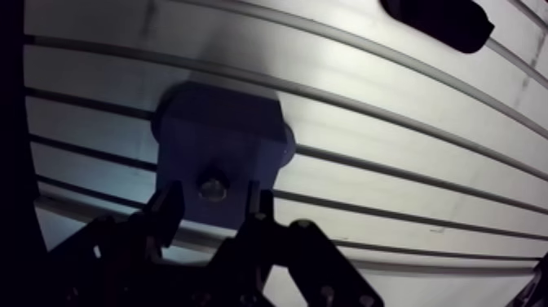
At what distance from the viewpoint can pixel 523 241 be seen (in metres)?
0.364

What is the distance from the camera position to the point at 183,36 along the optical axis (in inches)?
8.27

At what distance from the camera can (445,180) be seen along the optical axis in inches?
11.36

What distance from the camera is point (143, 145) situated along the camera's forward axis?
0.257 m

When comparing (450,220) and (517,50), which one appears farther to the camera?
(450,220)

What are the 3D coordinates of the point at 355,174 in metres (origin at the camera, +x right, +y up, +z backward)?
(0.078, -0.011, -0.280)

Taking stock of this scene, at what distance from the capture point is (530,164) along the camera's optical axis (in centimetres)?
28.4

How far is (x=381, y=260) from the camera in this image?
1.149 feet

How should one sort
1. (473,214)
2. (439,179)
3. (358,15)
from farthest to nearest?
(473,214)
(439,179)
(358,15)

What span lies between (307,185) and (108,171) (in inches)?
7.44

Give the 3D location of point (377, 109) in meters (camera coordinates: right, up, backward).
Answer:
(0.092, 0.045, -0.254)

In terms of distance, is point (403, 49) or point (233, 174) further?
point (403, 49)

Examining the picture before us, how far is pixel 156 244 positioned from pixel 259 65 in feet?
0.497

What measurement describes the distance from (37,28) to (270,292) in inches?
14.72

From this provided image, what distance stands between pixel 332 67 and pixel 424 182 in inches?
6.24

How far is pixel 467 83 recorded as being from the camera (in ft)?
0.769

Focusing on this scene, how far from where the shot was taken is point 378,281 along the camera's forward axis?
35.6 centimetres

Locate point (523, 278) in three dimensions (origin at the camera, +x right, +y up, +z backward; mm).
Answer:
(466, -215, -404)

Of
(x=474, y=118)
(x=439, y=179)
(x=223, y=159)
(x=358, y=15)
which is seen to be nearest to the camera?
(x=223, y=159)

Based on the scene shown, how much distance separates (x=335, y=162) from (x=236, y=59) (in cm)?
12.3

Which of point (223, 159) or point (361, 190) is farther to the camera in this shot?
point (361, 190)

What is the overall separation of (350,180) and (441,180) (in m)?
0.109

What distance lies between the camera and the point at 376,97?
0.790 ft
